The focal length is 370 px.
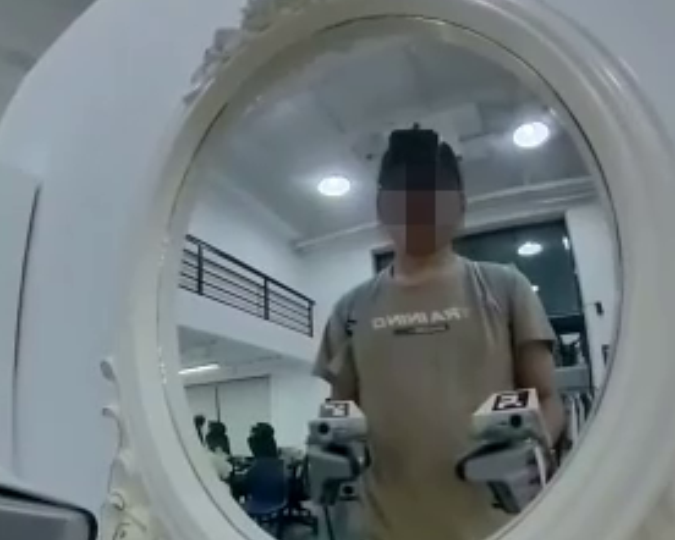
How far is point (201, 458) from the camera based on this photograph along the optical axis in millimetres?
342

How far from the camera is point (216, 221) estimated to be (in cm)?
45.4

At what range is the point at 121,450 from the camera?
350 mm

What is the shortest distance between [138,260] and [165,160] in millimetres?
134

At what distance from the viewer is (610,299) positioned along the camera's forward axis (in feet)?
0.773

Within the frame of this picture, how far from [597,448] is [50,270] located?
40.60 inches

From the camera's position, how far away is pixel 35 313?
762mm

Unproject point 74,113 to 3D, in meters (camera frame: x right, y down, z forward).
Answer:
(-0.729, -0.517, 0.962)

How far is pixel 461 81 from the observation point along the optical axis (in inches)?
14.01

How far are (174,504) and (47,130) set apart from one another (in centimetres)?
140.2

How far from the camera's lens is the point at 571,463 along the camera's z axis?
191 mm

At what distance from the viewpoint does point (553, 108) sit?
11.77 inches

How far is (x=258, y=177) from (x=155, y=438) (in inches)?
12.75

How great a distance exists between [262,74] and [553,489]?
0.519 meters

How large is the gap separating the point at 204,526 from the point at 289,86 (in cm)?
50.3

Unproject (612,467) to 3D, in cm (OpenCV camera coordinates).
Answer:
(15.8, 9.4, 16.6)

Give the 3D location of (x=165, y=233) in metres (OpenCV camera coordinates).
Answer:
(-0.215, -0.056, 0.455)

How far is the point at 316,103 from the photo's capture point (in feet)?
1.440
